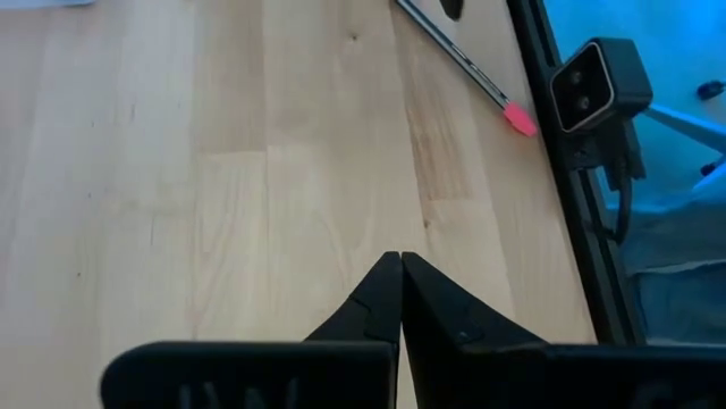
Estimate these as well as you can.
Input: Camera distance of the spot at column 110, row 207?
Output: 21.4 cm
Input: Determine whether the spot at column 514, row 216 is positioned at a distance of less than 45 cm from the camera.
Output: Yes
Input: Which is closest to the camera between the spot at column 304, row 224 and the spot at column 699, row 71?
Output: The spot at column 304, row 224
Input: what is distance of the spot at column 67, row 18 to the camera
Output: 24.9 cm
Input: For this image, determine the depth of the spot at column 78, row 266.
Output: 20.3 cm
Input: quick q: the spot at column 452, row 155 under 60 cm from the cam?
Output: Yes
